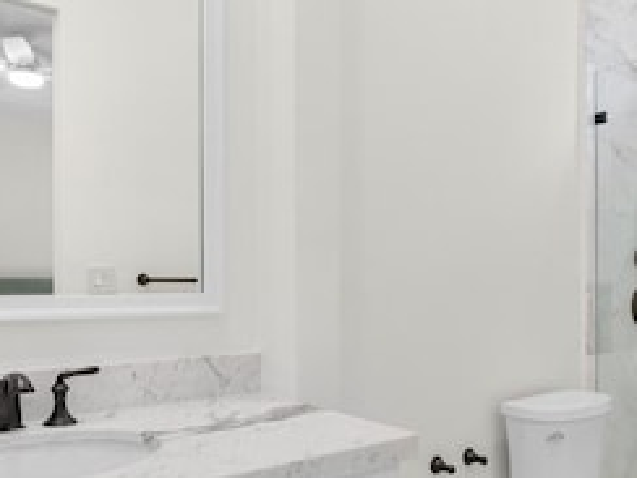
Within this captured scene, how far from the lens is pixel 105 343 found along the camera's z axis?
1.41 metres

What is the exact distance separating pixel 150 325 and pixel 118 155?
1.28ft

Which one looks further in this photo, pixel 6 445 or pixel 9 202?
pixel 9 202

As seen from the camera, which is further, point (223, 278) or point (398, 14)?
point (398, 14)

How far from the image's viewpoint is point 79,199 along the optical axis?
4.71ft

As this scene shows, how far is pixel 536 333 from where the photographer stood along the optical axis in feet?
7.20

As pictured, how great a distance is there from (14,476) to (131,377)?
31 centimetres

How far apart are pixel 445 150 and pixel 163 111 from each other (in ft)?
2.85

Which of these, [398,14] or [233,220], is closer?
[233,220]

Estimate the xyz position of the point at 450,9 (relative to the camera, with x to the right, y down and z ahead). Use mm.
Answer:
(411, -694, 2032)

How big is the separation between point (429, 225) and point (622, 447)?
51.1 inches

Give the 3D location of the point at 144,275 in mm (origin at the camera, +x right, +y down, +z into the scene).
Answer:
(-399, 93, 1486)

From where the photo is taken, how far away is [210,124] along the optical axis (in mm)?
1599

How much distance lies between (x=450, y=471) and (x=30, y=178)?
54.7 inches

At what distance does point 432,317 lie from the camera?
1899 millimetres

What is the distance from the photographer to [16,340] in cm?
132

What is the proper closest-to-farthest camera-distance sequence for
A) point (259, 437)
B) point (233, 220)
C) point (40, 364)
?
point (259, 437) < point (40, 364) < point (233, 220)

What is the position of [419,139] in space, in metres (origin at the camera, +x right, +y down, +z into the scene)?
(0.30, -0.28, 1.92)

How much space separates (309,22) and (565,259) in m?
1.32

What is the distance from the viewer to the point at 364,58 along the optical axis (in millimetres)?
1809

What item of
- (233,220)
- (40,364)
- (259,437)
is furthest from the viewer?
(233,220)

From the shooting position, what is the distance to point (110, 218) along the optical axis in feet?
4.82

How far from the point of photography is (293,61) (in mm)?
1581
